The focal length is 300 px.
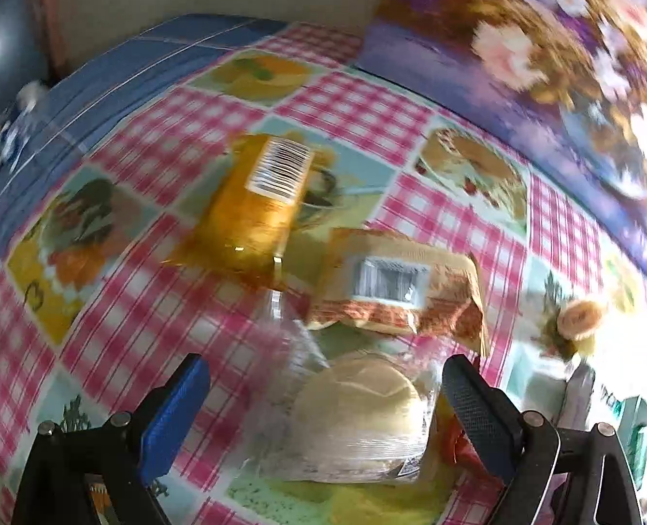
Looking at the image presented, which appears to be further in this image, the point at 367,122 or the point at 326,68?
the point at 326,68

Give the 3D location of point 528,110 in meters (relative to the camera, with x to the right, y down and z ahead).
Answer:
(0.218, -0.166, 0.229)

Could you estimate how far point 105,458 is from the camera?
0.045m

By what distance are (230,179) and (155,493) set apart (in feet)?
0.551

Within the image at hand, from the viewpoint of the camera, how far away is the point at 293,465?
3.82 inches

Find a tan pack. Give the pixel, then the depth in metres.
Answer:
[394,286], 0.131 metres

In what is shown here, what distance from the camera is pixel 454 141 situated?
0.249 m

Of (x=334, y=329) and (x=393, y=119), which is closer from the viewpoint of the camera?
(x=334, y=329)

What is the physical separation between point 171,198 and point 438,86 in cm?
28.6

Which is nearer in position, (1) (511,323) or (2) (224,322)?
(2) (224,322)

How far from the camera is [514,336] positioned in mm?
164

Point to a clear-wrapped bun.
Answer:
[357, 414]

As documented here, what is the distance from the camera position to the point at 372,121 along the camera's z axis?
0.241 metres

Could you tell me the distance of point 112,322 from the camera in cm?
13.7

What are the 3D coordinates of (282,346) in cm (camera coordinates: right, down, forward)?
(-2.1, 4.3, 14.6)

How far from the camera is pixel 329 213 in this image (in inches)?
7.38

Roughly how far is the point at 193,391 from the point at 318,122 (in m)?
0.220

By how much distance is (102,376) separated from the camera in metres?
0.121

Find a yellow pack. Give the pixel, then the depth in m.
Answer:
(255, 199), 0.135 m

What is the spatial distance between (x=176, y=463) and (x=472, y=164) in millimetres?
311
